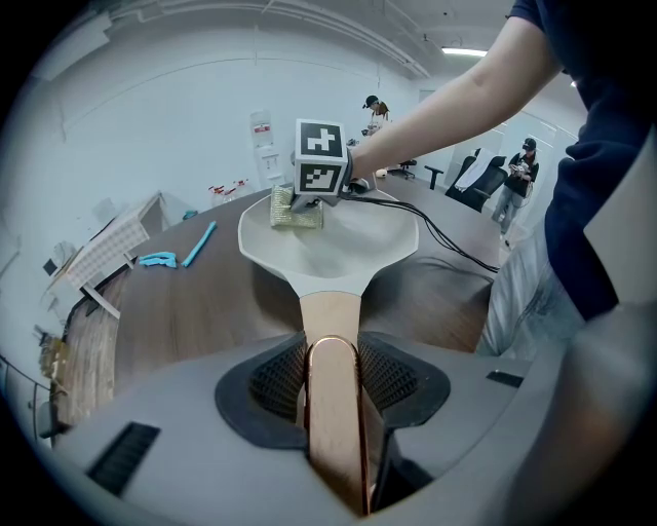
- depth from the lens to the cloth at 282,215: 0.3m
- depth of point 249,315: 0.2m
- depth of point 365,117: 2.6m
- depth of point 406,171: 3.9m
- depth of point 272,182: 2.1m
